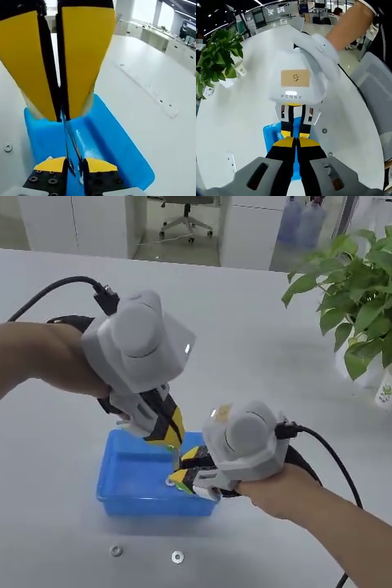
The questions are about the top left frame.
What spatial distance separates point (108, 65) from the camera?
441 millimetres

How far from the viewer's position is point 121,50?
0.61 meters

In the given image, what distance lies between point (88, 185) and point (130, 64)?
49.0cm

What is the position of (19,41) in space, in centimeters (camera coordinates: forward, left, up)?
(3.7, 2.7, 2.1)

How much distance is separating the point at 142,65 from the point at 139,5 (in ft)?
15.27

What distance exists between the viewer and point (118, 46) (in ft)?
2.18

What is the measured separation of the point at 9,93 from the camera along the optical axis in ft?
0.81

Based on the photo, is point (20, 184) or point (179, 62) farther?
point (179, 62)

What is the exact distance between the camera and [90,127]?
0.22 meters

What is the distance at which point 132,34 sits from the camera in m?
3.03

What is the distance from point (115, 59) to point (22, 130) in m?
0.43

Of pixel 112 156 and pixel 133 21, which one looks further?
pixel 133 21

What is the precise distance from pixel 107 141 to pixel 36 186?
0.496 feet

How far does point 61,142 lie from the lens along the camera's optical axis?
0.19m

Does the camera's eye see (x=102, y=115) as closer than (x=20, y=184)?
No

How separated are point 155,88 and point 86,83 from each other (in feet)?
1.30

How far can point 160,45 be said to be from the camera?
8.890ft

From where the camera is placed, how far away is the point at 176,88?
441 millimetres

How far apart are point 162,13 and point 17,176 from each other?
597.8cm

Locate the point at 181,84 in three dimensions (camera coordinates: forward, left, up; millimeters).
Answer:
(488, -381, 60)

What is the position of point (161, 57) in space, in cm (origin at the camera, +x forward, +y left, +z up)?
(73.1, -41.9, 25.4)

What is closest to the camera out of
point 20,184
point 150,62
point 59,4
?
point 59,4

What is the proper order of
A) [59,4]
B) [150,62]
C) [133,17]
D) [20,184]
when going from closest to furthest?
[59,4] → [20,184] → [150,62] → [133,17]
